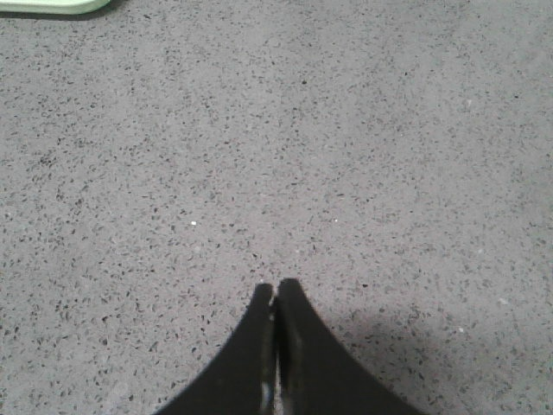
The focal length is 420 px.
shallower of the spot at (35, 21) and the spot at (139, 234):
The spot at (139, 234)
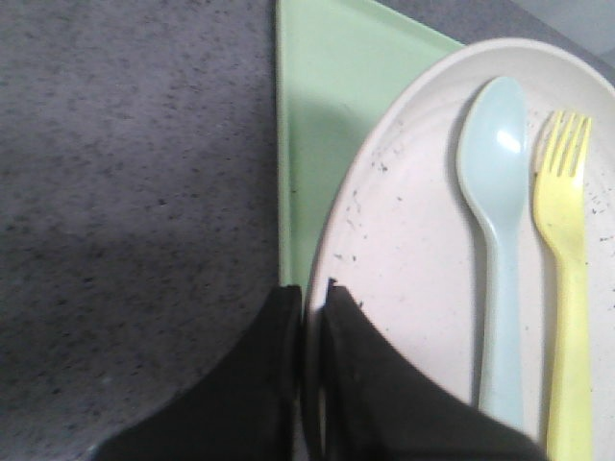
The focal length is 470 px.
shallower of the spot at (586, 194) and the spot at (461, 35):
The spot at (586, 194)
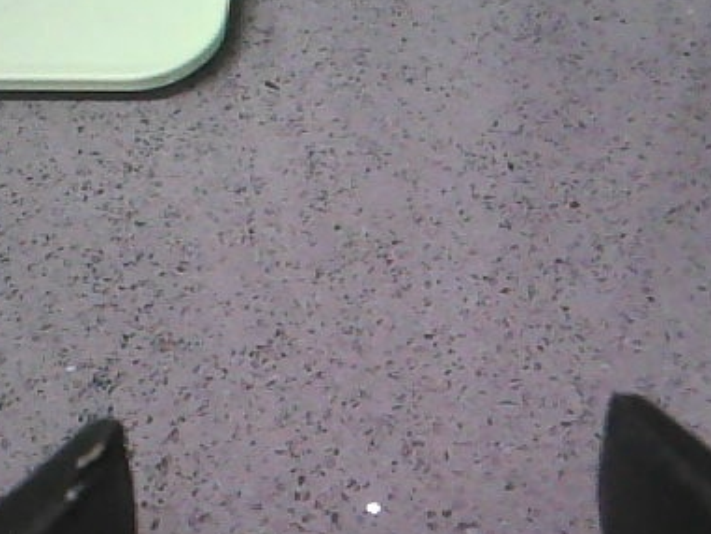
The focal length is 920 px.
shallower of the spot at (10, 71) and the spot at (683, 482):
The spot at (683, 482)
